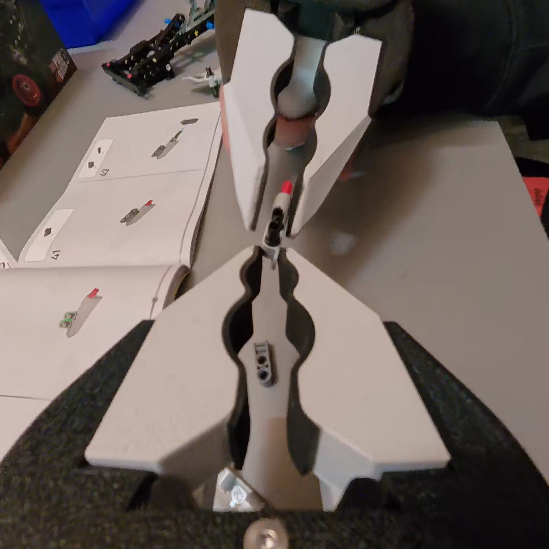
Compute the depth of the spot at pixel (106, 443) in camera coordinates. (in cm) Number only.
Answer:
6.5
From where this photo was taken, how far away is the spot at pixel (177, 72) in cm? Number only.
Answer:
40.5
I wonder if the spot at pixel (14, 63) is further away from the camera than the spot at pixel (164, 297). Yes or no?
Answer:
Yes.
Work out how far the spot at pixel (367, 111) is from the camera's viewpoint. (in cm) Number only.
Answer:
16.8
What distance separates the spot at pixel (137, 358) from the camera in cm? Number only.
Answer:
8.3
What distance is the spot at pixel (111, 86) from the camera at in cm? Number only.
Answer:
41.1
